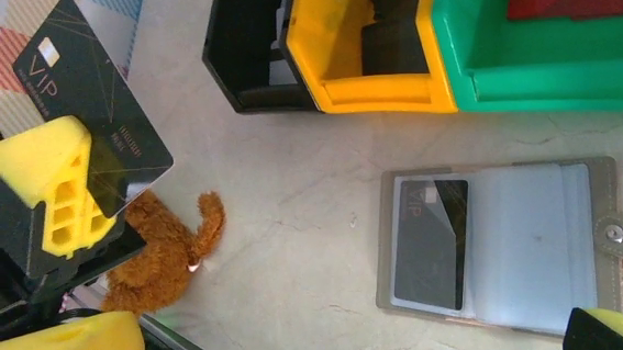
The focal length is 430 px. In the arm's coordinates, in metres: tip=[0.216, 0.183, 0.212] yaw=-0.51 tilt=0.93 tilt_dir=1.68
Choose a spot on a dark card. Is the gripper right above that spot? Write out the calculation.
Dark card: at (431, 244)
Going straight down, the gripper lands at: (564, 299)
Gap right in the picture: about -0.081 m
Gap up in the picture: about 0.035 m
Picture right, in the arm's axes = (cos(yaw), sin(yaw)) = (cos(-0.51), sin(-0.51)) = (0.873, -0.488)
Picture up, in the arm's axes = (-sin(yaw), cos(yaw)) = (0.488, 0.873)
Move = gap right * picture right + gap up * picture up = -0.081 * (0.873, -0.488) + 0.035 * (0.488, 0.873) = (-0.054, 0.070) m
Target = tip + move = (0.216, 0.183) + (-0.054, 0.070) = (0.162, 0.253) m
Length of the move = sqrt((-0.054)^2 + 0.070^2) = 0.088 m
Lined up (within 0.02 m)? 0.088 >= 0.02, so no
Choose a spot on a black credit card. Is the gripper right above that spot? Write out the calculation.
Black credit card: at (93, 114)
Going straight down, the gripper lands at: (564, 299)
Gap right in the picture: about -0.132 m
Gap up in the picture: about 0.081 m
Picture right, in the arm's axes = (cos(yaw), sin(yaw)) = (cos(-0.51), sin(-0.51)) = (0.873, -0.488)
Picture up, in the arm's axes = (-sin(yaw), cos(yaw)) = (0.488, 0.873)
Move = gap right * picture right + gap up * picture up = -0.132 * (0.873, -0.488) + 0.081 * (0.488, 0.873) = (-0.076, 0.135) m
Target = tip + move = (0.216, 0.183) + (-0.076, 0.135) = (0.140, 0.318) m
Length of the move = sqrt((-0.076)^2 + 0.135^2) = 0.155 m
Lined up (within 0.02 m)? 0.155 >= 0.02, so no
